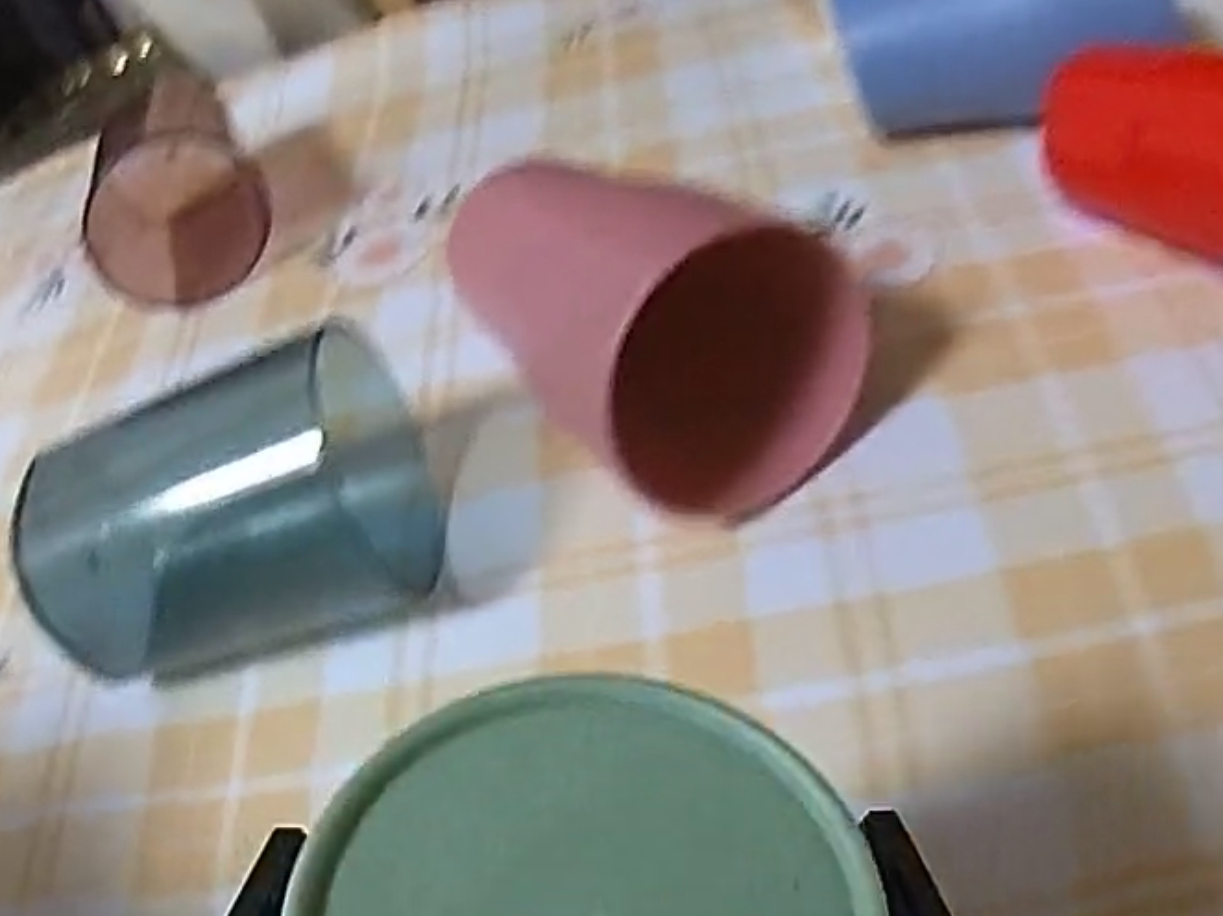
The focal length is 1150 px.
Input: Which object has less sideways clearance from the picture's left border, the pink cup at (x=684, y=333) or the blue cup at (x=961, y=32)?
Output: the pink cup
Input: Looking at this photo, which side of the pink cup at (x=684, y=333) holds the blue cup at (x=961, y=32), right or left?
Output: right
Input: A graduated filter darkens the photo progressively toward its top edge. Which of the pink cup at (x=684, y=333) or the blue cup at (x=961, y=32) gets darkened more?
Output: the blue cup
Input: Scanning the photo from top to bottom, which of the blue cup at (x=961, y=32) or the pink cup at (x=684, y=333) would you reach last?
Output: the pink cup
